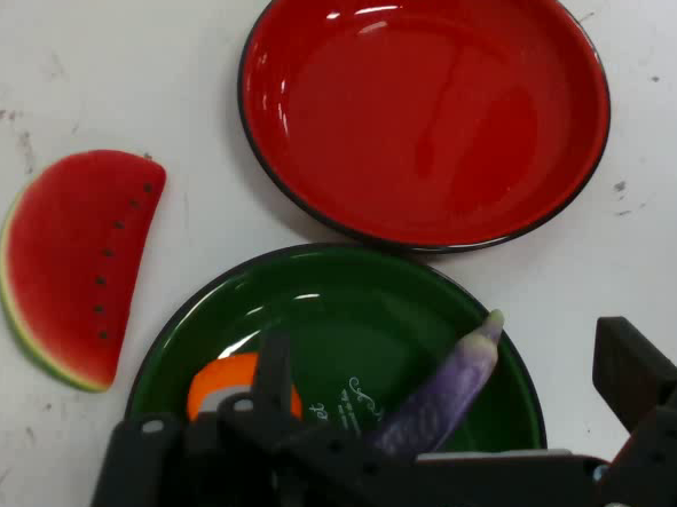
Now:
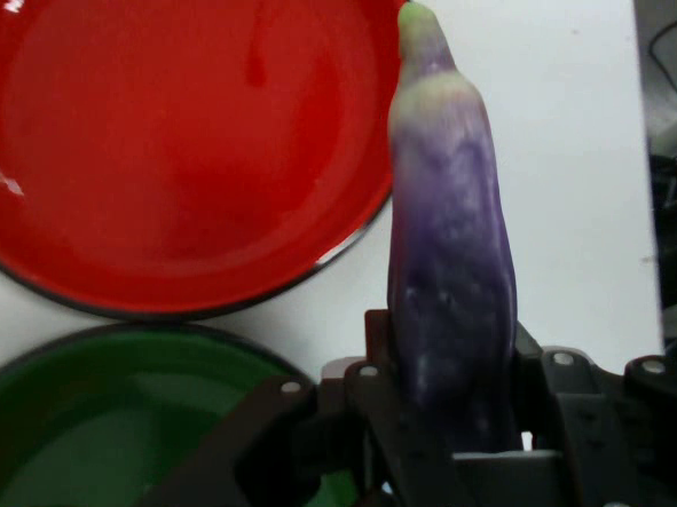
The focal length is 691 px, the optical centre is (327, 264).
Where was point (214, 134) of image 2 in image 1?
[435, 134]
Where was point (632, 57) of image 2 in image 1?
out of view
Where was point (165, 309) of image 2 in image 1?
[385, 237]
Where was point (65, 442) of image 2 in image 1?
[287, 322]
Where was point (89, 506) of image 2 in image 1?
[295, 373]
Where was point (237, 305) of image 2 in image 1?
[436, 247]
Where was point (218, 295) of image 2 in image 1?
[422, 239]
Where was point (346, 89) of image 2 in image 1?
[540, 120]
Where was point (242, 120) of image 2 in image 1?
[456, 128]
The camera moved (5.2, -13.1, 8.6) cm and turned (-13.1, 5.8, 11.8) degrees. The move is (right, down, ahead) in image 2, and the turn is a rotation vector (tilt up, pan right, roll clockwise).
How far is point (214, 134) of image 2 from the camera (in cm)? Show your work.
Match in image 1: (435, 134)
Lens distortion: small
Corrected for the turn = (435, 134) rotated by (13.1, -5.8, -11.8) degrees = (322, -51)
Disparity in y = -51 - 134 = -185 px
Pixels from centre = -51 - 264 = -315 px
Depth = (focal length * move down - pixels from centre * move ahead) / disparity = (691 * (-13.1) - (-315) * 8.6) / (-185) = (-9052.1 - (-2709)) / (-185) = -6343.1 / (-185) = 34.3 cm
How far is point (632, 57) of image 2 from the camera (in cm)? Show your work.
Match in image 1: out of view, so can't triangulate
Depth by eye: about 38.4 cm
